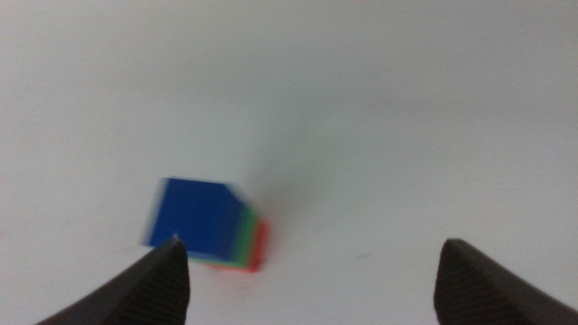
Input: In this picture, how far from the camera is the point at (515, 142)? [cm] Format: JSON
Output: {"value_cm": 44.8}
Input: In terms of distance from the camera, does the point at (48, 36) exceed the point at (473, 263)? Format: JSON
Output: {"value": true}
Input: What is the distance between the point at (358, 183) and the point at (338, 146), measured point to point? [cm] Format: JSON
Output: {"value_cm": 5.1}
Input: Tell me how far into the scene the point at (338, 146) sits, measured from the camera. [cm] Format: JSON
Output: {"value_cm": 47.0}
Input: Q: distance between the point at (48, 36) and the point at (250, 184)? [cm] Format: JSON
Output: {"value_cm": 36.5}
